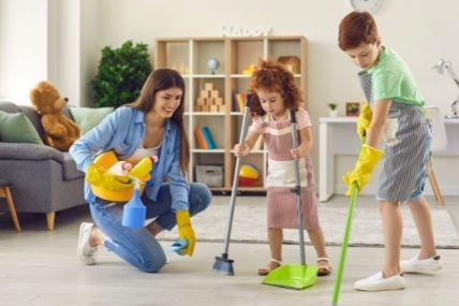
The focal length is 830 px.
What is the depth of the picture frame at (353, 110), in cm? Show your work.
Edges: (345, 109), (359, 109)
Real span ≈ 12.4 cm
Span in the image = 359 − 345 = 14 px
Depth = focal length × real span / span in the image = 830 × 12.4 / 14 = 735.1 cm
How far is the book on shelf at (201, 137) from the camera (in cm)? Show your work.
Edges: (195, 126), (203, 149)
Real span ≈ 22.0 cm
Span in the image = √((203 − 195)² + (149 − 126)²) = 24 px
Depth = focal length × real span / span in the image = 830 × 22.0 / 24 = 760.8 cm
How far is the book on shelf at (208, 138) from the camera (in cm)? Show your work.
Edges: (203, 125), (212, 149)
Real span ≈ 22.5 cm
Span in the image = √((212 − 203)² + (149 − 125)²) = 26 px
Depth = focal length × real span / span in the image = 830 × 22.5 / 26 = 718.3 cm
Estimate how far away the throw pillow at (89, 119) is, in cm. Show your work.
Edges: (69, 108), (114, 109)
Real span ≈ 34.5 cm
Span in the image = √((114 − 69)² + (109 − 108)²) = 45 px
Depth = focal length × real span / span in the image = 830 × 34.5 / 45 = 636.3 cm
